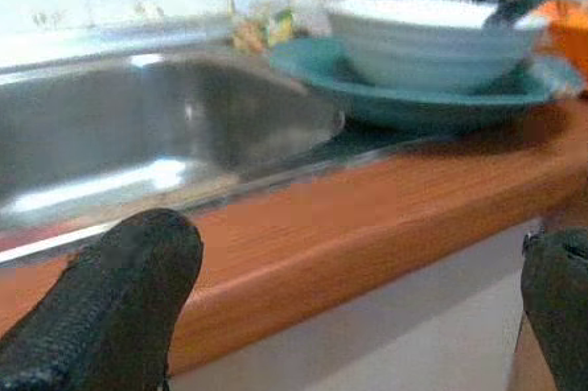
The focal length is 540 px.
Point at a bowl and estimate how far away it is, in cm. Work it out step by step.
Location: (404, 42)
Opposite edges: (337, 37), (530, 52)
Size in pixels = sqrt((530 - 337)^2 + (52 - 37)^2) = 194 px
True size ≈ 12.9 cm
Distance from the camera = focal length * true size / size in pixels = 540 * 12.9 / 194 = 35.9 cm
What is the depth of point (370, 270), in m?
0.26
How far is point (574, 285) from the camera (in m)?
0.08
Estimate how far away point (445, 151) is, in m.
0.34
